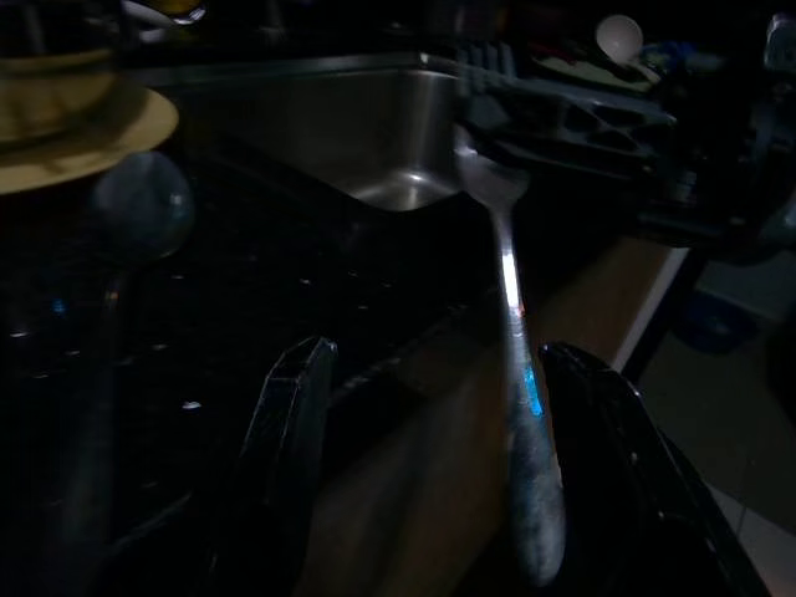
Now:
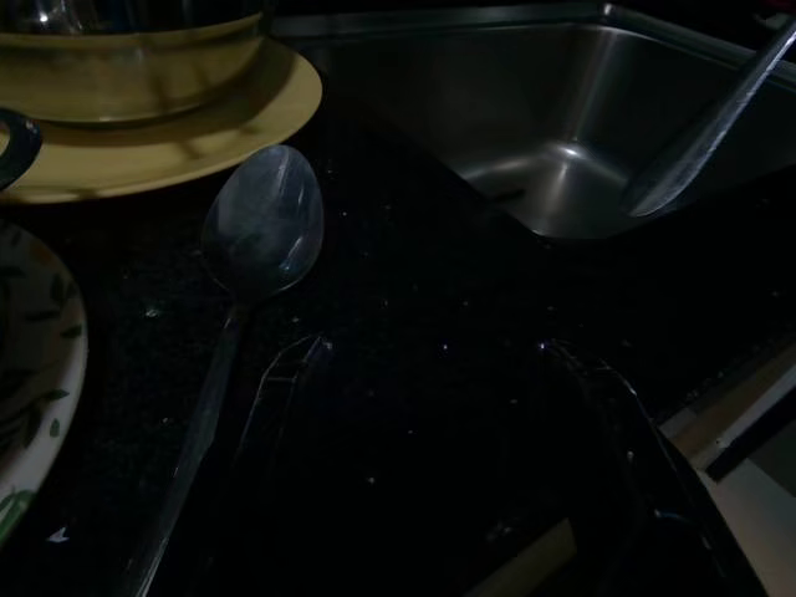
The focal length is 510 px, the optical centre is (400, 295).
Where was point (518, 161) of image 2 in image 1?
[371, 189]
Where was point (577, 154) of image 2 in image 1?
[422, 179]
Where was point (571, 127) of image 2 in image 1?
[411, 156]
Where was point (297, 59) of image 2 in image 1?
[151, 93]
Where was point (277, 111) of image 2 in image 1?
[136, 133]
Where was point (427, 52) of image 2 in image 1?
[272, 97]
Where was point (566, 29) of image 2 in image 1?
[392, 74]
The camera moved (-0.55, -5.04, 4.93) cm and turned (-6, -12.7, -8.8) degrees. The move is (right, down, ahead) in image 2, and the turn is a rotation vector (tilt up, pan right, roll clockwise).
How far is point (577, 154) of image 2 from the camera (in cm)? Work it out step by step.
Same point in image 1: (422, 179)
Lens distortion: small
Without the rotation = (422, 179) rotated by (6, 12.7, 8.8) degrees = (564, 130)
Shift in y = 130 − 154 = -24 px
Pixels from centre = 130 − 295 = -165 px
Depth = (focal length × move down − pixels from centre × move ahead) / shift = (510 × (-5.04) − (-165) × 4.93) / (-24) = (-2570.4 − (-813.45)) / (-24) = -1756.95 / (-24) = 73.2 cm
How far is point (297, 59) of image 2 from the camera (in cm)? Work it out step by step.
Same point in image 1: (151, 93)
Lens distortion: small
Without the rotation = (151, 93) rotated by (6, 12.7, 8.8) degrees = (306, 19)
Shift in y = 19 − 59 = -40 px
Pixels from centre = 19 − 295 = -276 px
Depth = (focal length × move down − pixels from centre × move ahead) / shift = (510 × (-5.04) − (-276) × 4.93) / (-40) = (-2570.4 − (-1360.68)) / (-40) = -1209.72 / (-40) = 30.2 cm
